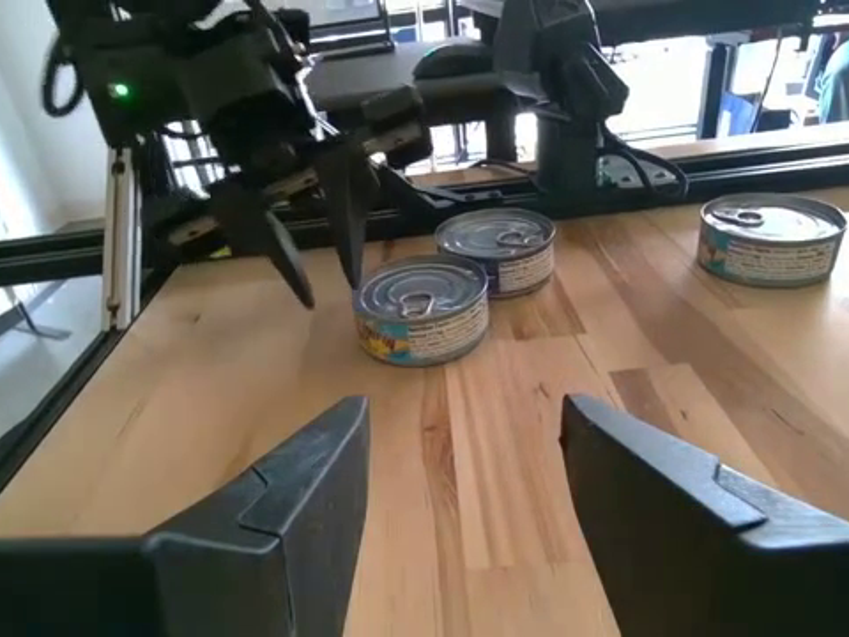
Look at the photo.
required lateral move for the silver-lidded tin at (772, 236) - Right.
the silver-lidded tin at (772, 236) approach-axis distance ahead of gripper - 26 cm.
